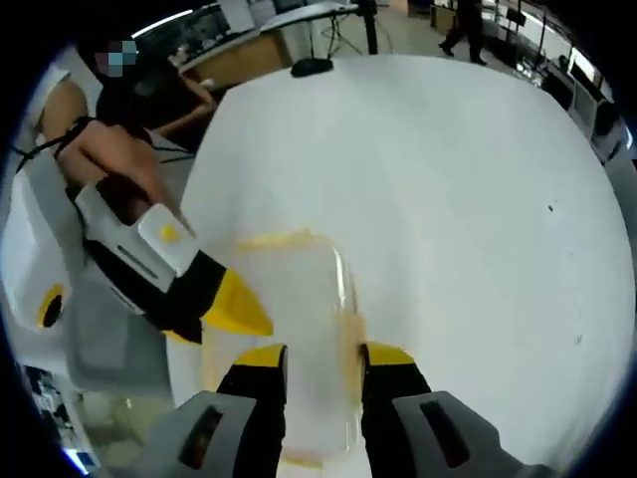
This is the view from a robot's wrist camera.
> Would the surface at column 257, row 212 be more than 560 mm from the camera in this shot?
Nope
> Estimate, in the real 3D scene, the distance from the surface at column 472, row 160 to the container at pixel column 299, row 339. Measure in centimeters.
31.7 cm
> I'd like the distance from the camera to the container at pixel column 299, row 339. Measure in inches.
7.7 in
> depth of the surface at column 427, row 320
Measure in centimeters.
17.7 cm
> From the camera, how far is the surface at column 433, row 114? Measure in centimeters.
26.3 cm
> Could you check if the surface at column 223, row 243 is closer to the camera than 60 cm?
Yep
